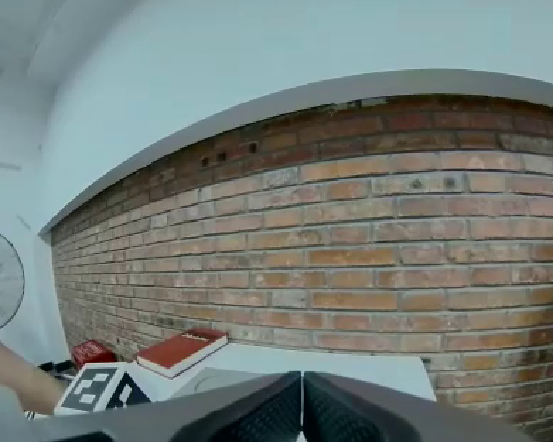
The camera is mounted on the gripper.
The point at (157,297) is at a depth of 80.3 centimetres.
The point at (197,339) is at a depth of 59.4 centimetres.
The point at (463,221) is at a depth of 39.5 centimetres.
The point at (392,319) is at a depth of 44.1 centimetres.
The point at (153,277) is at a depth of 81.9 centimetres.
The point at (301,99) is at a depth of 50.1 centimetres.
